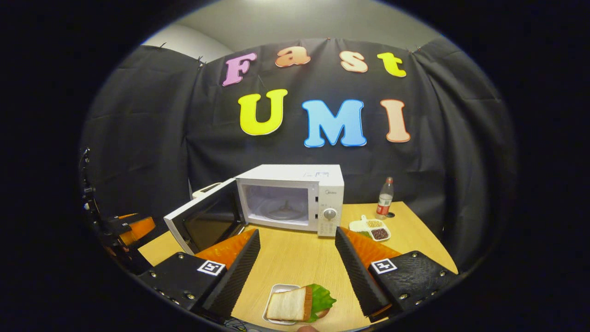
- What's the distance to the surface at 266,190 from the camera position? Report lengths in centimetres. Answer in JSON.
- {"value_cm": 60.6}
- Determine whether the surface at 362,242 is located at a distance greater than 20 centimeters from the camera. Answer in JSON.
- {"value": false}
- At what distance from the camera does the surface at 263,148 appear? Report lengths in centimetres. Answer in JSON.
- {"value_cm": 84.0}
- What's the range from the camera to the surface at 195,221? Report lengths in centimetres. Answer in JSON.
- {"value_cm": 26.7}
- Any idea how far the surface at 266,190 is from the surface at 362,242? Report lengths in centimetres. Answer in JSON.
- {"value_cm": 53.5}
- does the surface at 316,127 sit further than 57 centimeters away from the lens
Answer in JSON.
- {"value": true}
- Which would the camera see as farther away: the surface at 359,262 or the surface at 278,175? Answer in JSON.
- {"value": "surface at 278,175"}
